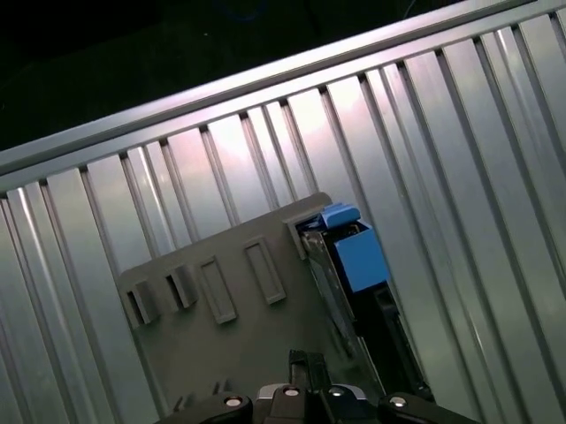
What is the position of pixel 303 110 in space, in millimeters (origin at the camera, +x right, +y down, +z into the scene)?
(19, -100, 330)

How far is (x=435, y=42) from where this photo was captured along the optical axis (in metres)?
0.333

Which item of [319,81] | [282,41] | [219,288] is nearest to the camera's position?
[219,288]

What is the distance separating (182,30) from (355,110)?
104.5 centimetres

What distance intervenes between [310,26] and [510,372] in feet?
3.726

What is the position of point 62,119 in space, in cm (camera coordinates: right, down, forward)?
(-73.4, -32.1, 114.9)

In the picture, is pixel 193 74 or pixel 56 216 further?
pixel 193 74

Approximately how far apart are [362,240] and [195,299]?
0.637 feet

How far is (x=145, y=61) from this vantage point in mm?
1147

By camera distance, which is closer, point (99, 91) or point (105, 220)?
point (105, 220)

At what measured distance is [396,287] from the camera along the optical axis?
326 millimetres

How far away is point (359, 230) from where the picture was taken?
0.180 meters

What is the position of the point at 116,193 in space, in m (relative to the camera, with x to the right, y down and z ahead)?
(-0.156, -0.022, 0.324)

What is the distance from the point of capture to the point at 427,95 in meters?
0.333

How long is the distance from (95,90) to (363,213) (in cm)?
115.5

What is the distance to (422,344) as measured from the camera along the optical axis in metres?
0.325

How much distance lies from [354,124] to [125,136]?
0.708 feet

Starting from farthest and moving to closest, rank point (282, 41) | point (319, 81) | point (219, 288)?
point (282, 41) → point (319, 81) → point (219, 288)

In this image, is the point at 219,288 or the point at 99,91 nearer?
the point at 219,288

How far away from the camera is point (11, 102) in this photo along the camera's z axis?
1152mm

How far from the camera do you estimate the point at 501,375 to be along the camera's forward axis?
1.070 ft

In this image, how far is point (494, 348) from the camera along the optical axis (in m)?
0.327

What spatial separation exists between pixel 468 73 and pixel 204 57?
3.288 feet
